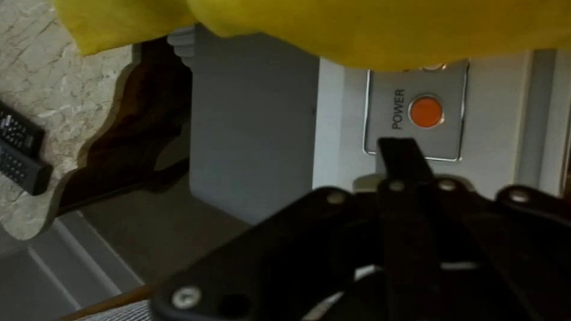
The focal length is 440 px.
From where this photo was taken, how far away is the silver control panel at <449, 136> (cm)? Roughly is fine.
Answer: 22 cm
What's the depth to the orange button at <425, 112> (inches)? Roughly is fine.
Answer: 8 in
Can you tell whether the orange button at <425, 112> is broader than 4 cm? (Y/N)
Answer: N
